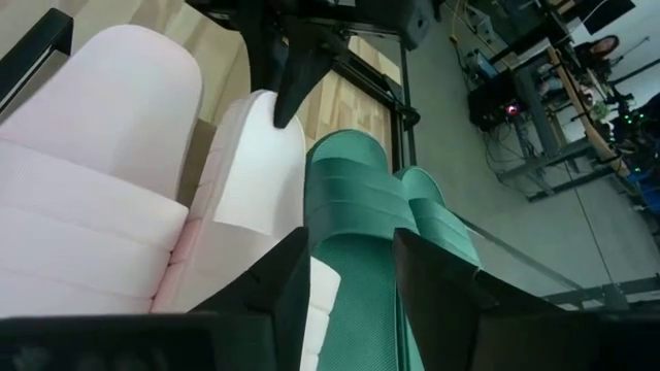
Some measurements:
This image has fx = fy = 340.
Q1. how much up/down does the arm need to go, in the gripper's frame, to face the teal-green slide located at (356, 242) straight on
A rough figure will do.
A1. 9 centimeters down

